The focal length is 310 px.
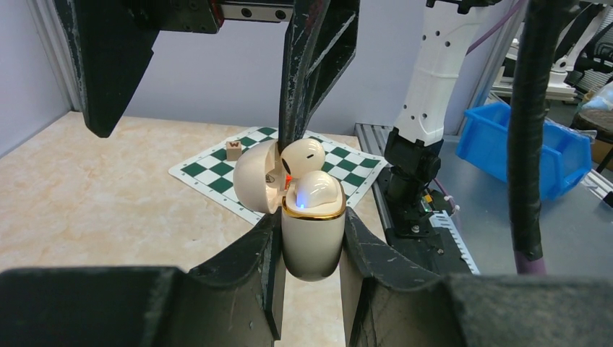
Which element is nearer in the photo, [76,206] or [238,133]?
[76,206]

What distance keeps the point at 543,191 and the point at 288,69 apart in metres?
0.696

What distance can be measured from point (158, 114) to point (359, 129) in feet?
1.744

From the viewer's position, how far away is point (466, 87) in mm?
796

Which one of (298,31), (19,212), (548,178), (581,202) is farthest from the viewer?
(581,202)

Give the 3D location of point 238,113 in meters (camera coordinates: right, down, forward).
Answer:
(-0.193, -0.159, 0.821)

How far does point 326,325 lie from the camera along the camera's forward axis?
0.387m

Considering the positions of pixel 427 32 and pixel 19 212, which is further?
pixel 19 212

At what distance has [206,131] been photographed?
2.426 feet

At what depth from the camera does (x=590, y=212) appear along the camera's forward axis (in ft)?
2.071

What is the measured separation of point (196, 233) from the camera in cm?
48.3

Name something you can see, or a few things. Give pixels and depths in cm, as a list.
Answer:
- cream case (311, 249): 10.3 cm

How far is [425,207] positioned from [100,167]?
616mm

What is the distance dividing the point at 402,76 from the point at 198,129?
519mm

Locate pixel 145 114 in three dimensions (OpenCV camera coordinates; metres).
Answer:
(-0.437, -0.155, 0.818)

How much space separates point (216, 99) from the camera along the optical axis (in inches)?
31.39

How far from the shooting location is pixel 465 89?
2.623 feet

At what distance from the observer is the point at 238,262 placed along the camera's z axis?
0.264 feet
